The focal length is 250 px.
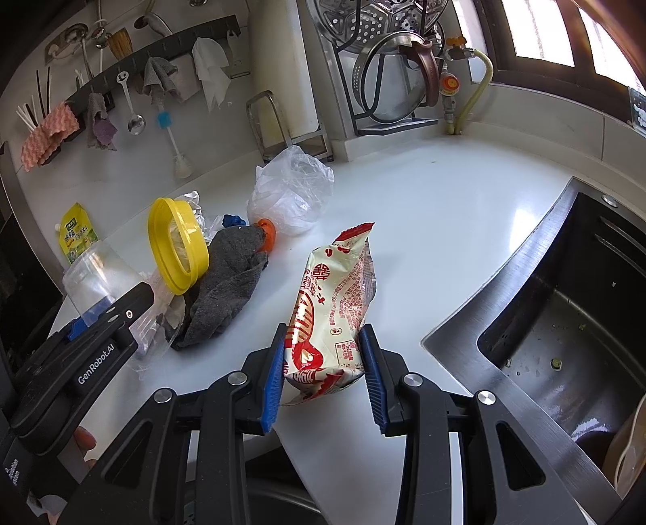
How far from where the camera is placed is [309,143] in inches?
16.69

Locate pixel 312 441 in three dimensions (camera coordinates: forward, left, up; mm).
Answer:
(105, 6, -83)

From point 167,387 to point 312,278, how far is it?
0.139m

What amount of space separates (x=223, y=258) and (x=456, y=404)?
174 mm

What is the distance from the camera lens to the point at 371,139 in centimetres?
40.3

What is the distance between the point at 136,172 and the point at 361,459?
671 millimetres

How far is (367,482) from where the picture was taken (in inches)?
3.26

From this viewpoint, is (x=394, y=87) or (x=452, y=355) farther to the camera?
(x=394, y=87)

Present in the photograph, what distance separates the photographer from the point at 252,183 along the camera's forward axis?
458 millimetres

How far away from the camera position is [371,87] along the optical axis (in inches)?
11.56

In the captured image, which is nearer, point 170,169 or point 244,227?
point 244,227

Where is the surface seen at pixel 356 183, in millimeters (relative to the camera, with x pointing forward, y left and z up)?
(327, -45, 128)

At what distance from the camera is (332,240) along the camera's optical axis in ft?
0.762

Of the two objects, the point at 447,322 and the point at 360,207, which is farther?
the point at 360,207

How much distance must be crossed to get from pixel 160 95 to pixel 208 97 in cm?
11.1

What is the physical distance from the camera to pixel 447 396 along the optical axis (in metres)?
0.071

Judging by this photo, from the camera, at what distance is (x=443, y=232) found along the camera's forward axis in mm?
203
